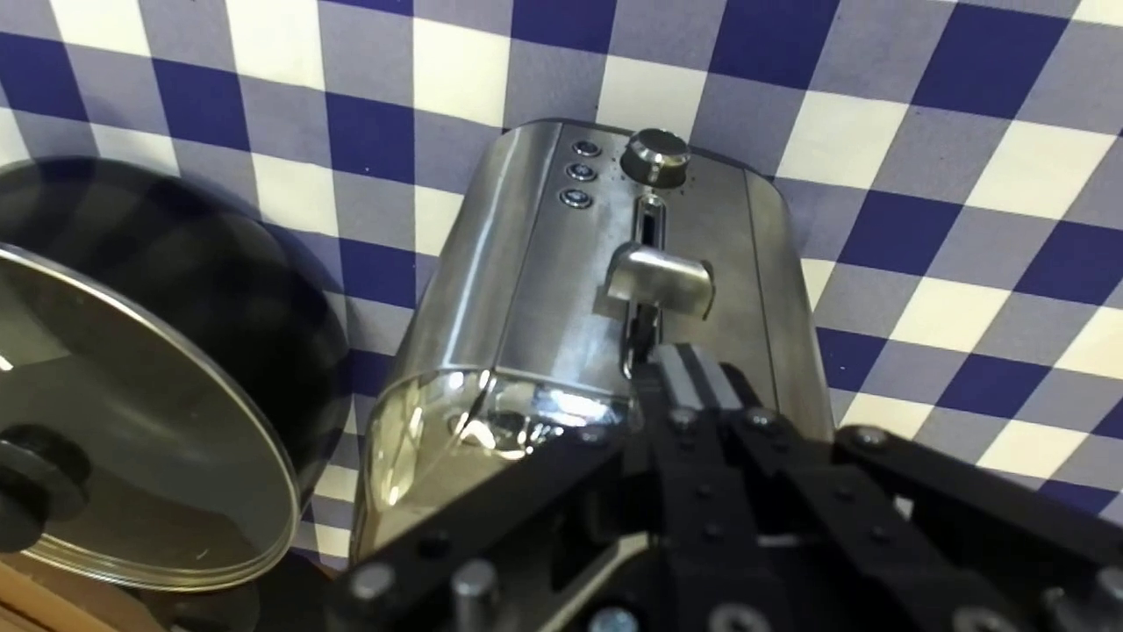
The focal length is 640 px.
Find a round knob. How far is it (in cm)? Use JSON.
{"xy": [656, 158], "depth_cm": 24.3}
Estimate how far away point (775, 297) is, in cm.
22.6
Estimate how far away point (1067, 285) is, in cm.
32.1
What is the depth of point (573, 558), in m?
0.120
